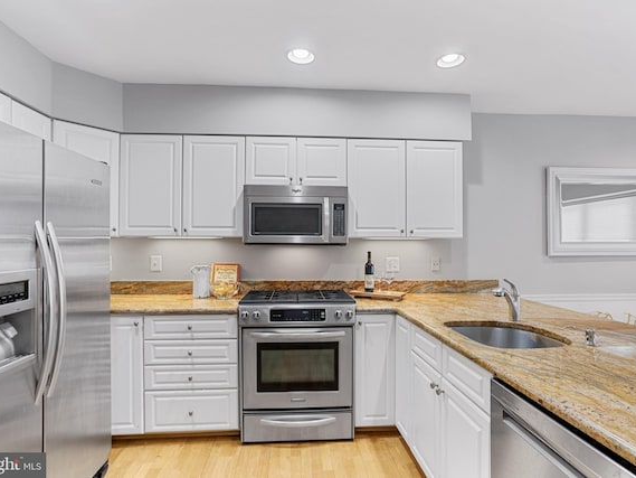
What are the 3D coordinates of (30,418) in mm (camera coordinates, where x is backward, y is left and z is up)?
(-1484, 1060, -660)

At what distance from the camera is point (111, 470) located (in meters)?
2.23

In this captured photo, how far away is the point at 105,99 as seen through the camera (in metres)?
2.69

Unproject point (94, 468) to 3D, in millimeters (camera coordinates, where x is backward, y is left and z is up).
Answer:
(-1968, 1097, -1125)

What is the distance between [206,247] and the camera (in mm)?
3090

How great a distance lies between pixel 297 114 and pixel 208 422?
2.13 metres

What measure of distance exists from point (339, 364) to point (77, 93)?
2406mm

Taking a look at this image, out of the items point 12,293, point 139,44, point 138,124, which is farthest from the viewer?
point 138,124

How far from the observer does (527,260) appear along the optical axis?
324cm

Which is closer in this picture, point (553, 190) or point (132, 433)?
point (132, 433)

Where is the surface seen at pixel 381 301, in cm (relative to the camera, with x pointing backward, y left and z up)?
(-271, -44, -43)

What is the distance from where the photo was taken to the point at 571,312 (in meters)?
2.25

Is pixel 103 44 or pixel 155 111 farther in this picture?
pixel 155 111

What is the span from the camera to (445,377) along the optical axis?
172cm

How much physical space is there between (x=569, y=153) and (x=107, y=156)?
141 inches

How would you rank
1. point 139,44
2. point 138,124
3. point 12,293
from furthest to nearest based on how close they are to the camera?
point 138,124 → point 139,44 → point 12,293

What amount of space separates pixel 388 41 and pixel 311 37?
43 centimetres

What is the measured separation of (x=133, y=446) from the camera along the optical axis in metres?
2.49

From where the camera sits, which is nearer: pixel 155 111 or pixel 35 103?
pixel 35 103

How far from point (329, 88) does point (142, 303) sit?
195cm

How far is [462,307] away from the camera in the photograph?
2456 mm

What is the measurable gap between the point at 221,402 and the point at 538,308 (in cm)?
204

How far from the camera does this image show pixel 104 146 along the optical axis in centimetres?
271
